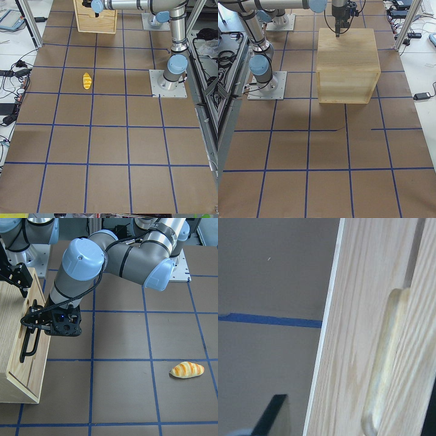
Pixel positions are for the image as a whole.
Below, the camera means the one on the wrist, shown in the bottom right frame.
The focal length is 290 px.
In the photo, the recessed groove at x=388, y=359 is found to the right of the gripper.
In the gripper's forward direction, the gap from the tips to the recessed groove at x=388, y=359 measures 3 in.
